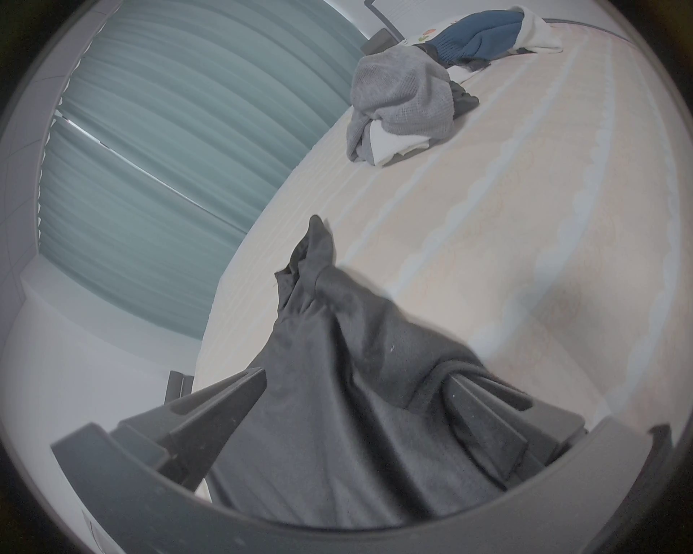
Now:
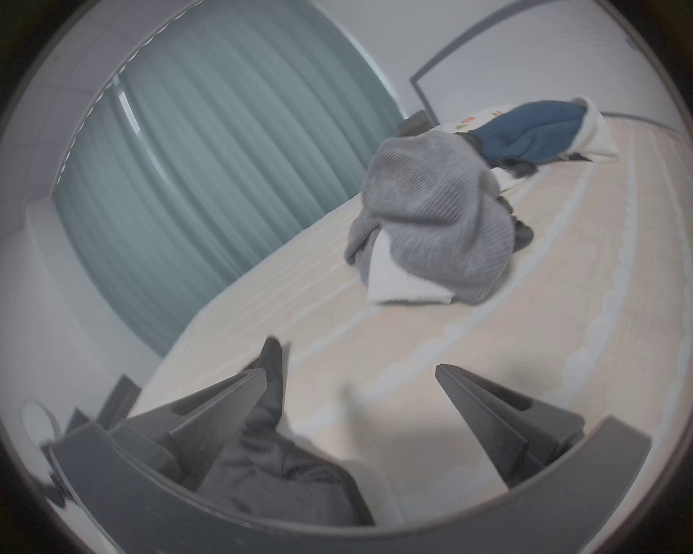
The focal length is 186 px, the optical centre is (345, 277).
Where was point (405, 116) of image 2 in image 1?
[367, 37]
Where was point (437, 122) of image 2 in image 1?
[402, 37]
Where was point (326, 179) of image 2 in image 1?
[303, 116]
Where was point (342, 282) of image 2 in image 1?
[351, 172]
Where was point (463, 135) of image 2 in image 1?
[418, 45]
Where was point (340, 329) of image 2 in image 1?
[361, 190]
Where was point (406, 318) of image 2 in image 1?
[404, 164]
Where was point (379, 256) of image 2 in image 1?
[375, 133]
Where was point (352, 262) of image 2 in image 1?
[354, 157]
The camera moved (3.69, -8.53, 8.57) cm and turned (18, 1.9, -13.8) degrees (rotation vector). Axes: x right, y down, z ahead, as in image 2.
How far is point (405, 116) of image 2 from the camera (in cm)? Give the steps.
Match in image 1: (367, 37)
Lens distortion: too large to triangulate
Depth by eye ≈ 108.5 cm
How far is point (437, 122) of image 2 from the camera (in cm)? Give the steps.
Match in image 1: (402, 37)
Lens distortion: too large to triangulate
Depth by eye ≈ 84.3 cm
